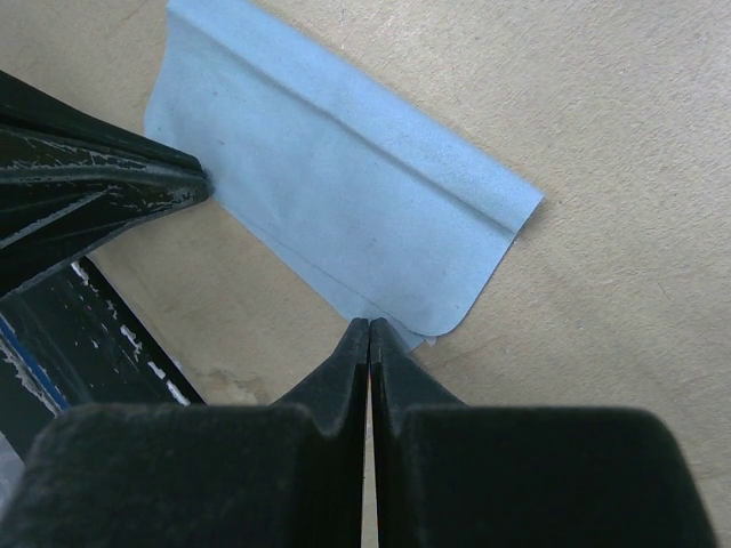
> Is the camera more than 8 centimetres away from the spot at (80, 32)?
Yep
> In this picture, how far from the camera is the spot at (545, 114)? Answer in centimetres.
Close to 12.3 centimetres.
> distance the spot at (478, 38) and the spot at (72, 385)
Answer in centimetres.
Straight line: 22.4 centimetres.
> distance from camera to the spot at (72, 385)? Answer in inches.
Around 8.2 inches.
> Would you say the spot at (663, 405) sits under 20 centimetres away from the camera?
Yep
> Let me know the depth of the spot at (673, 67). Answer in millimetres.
Roughly 111 millimetres.
